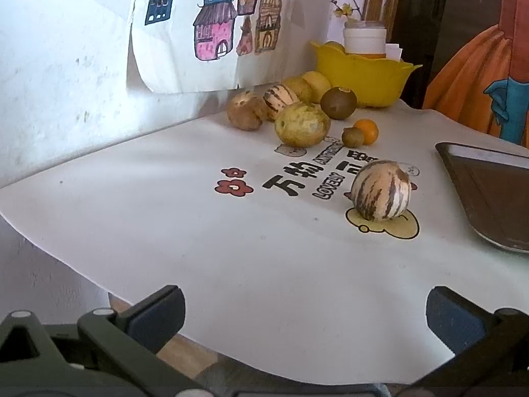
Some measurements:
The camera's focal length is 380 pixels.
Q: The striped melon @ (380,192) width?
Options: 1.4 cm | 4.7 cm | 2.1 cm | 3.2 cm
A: 4.7 cm
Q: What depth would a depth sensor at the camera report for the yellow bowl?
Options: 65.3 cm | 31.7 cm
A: 65.3 cm
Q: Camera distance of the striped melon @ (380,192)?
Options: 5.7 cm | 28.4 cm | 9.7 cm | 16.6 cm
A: 28.4 cm
